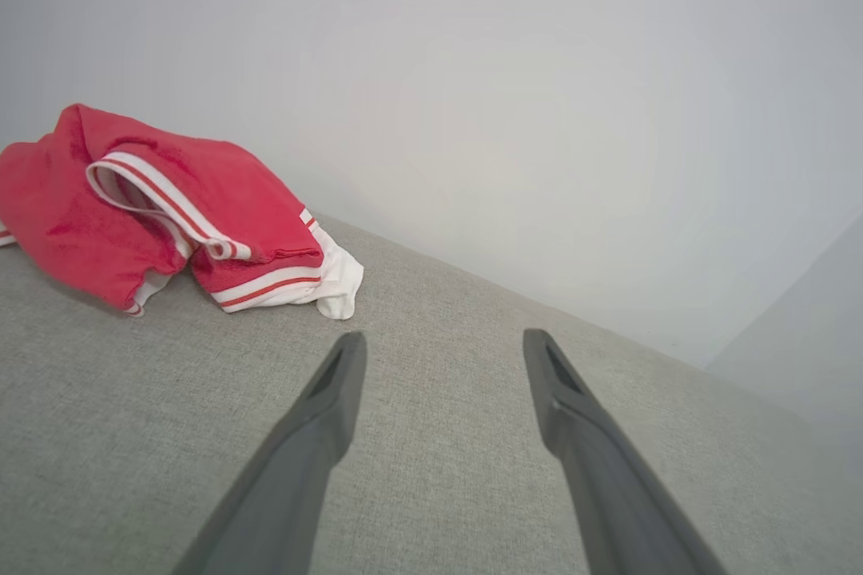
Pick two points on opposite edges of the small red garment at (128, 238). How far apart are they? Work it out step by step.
Physical size: about 10.3 cm
Opposite edges: (112, 304), (157, 129)
Size in the image = sqrt((157 - 112)^2 + (304 - 129)^2) = 181 px
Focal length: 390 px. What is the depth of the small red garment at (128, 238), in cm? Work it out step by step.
Depth = focal length * physical size / size in the image = 390 * 10.3 / 181 = 22.2 cm
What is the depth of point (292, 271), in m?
0.270
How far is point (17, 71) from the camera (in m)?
0.467
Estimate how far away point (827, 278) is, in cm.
67.4
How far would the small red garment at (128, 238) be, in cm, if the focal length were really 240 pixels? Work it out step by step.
Depth = focal length * physical size / size in the image = 240 * 10.3 / 181 = 13.7 cm
